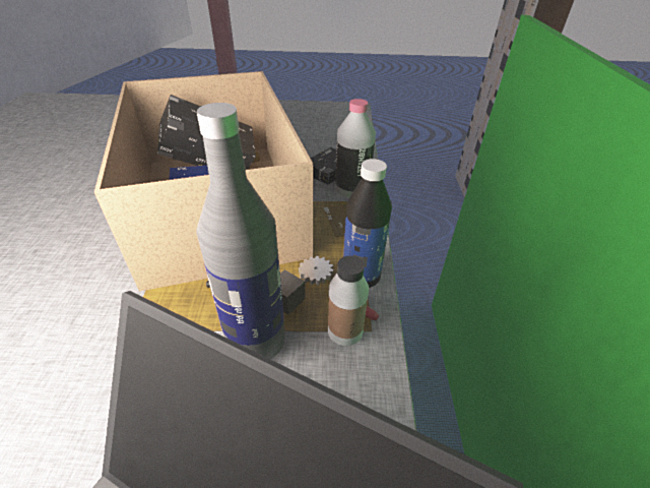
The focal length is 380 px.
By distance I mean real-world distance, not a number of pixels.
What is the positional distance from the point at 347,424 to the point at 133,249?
385mm

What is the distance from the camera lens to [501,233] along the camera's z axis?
40.69 inches

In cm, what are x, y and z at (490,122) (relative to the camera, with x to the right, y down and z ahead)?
(48.8, -35.9, 113.3)

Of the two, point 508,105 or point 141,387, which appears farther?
point 508,105

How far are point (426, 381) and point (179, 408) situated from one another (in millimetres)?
1282

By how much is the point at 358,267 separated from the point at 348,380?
0.461 feet

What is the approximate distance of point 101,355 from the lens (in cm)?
47.6

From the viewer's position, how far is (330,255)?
617mm

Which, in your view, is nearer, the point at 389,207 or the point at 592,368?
the point at 389,207

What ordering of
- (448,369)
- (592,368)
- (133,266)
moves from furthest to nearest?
(448,369), (592,368), (133,266)

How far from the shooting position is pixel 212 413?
29.7cm

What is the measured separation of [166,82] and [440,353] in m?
1.325

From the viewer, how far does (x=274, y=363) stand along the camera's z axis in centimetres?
27.3

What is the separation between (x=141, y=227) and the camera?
48.8 cm

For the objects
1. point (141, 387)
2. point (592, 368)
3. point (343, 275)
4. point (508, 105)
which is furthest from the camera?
point (508, 105)

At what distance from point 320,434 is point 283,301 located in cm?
26.3

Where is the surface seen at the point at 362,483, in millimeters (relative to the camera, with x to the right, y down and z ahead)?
(24, 158, 253)

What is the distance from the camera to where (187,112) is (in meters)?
0.696

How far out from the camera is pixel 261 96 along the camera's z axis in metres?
0.798

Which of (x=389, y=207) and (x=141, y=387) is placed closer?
(x=141, y=387)

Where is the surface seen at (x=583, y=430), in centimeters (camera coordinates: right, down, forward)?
(45.8, 33.0, 67.9)

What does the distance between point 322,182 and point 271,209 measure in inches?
10.83

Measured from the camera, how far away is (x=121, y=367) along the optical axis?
13.04 inches
